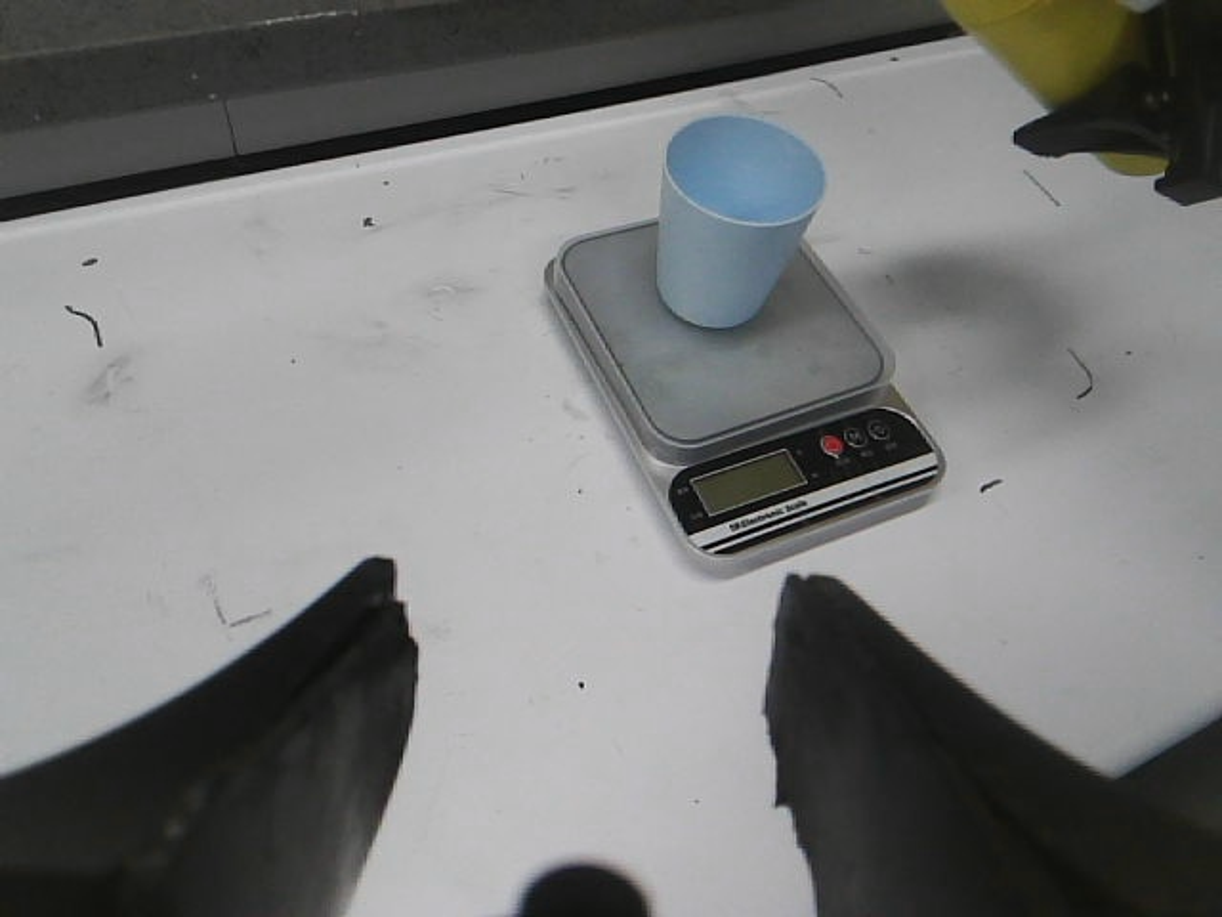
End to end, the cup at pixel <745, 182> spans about 100 mm.
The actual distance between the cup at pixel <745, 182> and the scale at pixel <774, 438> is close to 125 mm.
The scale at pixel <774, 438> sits 462 mm from the camera.
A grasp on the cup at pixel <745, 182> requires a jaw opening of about 66 mm.
